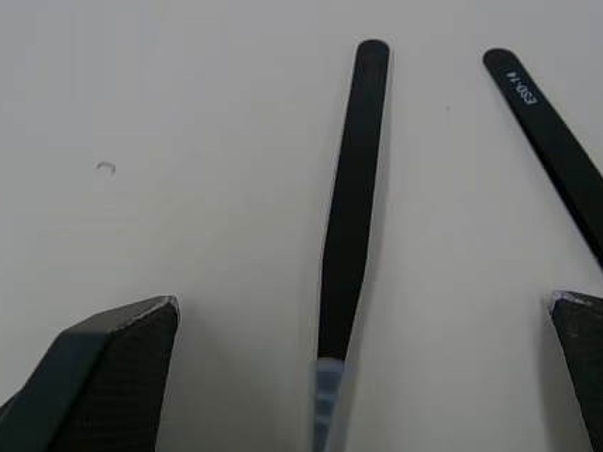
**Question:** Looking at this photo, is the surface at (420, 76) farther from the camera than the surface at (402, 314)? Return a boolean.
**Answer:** true

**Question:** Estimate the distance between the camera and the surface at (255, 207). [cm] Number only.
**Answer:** 11.6

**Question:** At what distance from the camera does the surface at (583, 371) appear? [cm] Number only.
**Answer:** 8.6

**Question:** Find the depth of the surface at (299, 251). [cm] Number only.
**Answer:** 11.0

